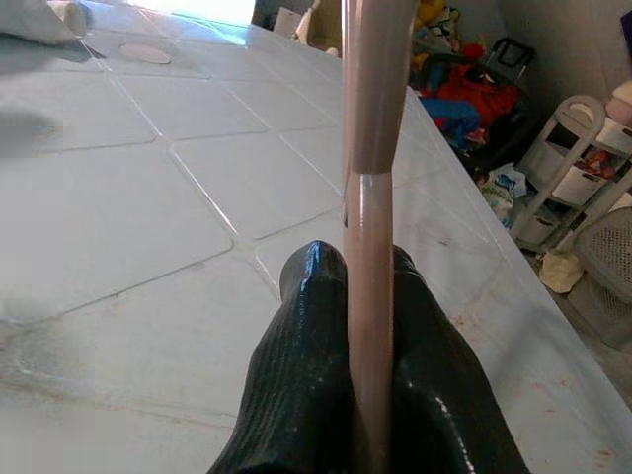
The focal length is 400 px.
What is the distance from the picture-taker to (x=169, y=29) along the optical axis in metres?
0.48

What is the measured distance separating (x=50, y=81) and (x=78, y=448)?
251 mm

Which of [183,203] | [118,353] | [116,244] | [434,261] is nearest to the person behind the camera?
[118,353]

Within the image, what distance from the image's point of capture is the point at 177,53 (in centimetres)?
41.4

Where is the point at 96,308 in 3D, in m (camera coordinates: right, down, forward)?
(-0.085, 0.029, 0.154)

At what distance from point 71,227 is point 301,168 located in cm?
17.7

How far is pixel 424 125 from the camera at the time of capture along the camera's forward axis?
0.58m

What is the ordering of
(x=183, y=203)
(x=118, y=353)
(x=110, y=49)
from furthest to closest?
(x=110, y=49), (x=183, y=203), (x=118, y=353)

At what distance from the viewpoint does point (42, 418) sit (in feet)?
0.39

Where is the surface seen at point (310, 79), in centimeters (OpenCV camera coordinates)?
(-0.5, -21.1, 53.8)

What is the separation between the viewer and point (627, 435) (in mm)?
233

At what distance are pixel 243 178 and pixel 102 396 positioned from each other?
0.556 ft

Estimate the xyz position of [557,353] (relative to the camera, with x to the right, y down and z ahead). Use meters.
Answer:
(0.164, 0.080, 0.267)

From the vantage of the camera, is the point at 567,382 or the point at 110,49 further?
the point at 110,49

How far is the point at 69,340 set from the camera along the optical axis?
14.0 centimetres

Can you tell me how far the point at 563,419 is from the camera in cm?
21.9

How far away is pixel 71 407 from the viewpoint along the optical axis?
0.12m

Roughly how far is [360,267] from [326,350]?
0.044 ft

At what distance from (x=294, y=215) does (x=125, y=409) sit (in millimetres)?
156

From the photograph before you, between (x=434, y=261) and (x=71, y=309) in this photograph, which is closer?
(x=71, y=309)

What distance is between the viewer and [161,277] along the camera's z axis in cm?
17.8

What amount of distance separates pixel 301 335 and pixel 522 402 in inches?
8.15

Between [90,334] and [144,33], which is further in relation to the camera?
[144,33]
